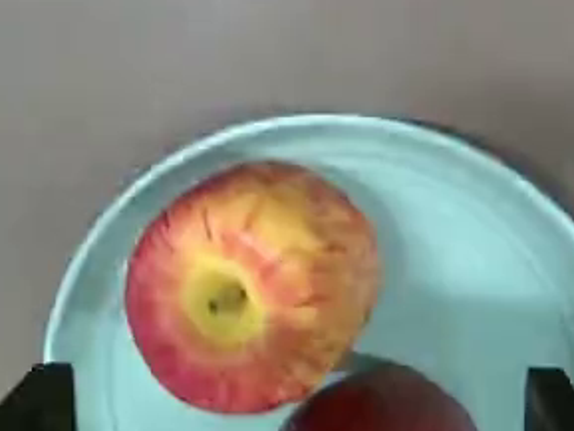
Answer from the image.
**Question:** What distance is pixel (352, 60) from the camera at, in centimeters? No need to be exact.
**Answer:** 25 cm.

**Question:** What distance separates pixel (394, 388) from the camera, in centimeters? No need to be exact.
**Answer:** 24 cm.

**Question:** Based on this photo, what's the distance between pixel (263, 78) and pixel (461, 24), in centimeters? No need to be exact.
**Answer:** 7 cm.

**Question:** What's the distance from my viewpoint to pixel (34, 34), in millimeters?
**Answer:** 277 mm.

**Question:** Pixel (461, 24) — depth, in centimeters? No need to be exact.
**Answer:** 24 cm.

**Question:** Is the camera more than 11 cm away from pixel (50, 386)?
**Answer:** Yes.

